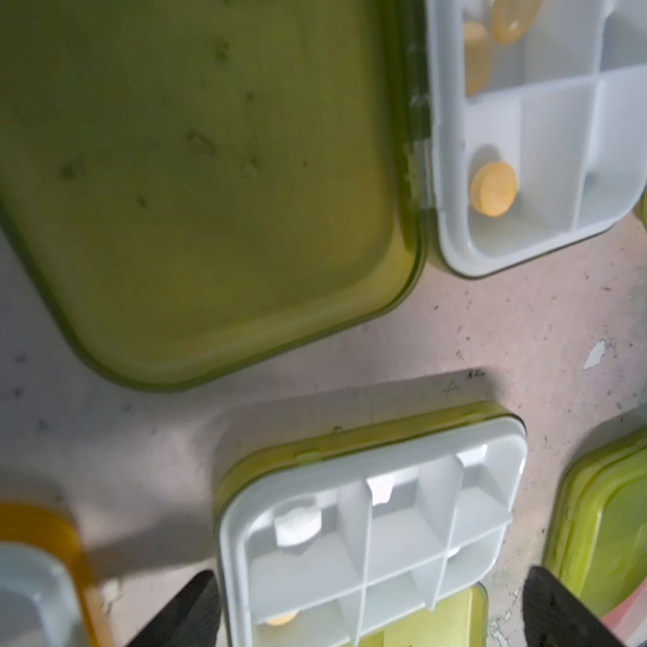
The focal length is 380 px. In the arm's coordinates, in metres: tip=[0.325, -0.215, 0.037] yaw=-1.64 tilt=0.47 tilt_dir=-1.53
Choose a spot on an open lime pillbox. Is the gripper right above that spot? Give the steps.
Open lime pillbox: at (368, 523)
Spot straight below the gripper: (356, 546)
Gap right in the image ≈ 0.004 m
Gap up in the image ≈ 0.007 m
Image right, in the arm's axes = (cos(yaw), sin(yaw)) = (cos(-1.64), sin(-1.64)) = (-0.069, -0.998)
Image up, in the arm's axes = (-sin(yaw), cos(yaw)) = (0.998, -0.069)
Move = gap right * image right + gap up * image up = 0.004 * (-0.069, -0.998) + 0.007 * (0.998, -0.069) = (0.007, -0.004) m
New position = tip + move = (0.325, -0.215) + (0.007, -0.004) = (0.332, -0.219) m
Length of the move = sqrt(0.007^2 + (-0.004)^2) = 0.008 m
Lined up (within 0.02 m)? 0.008 < 0.02, so yes
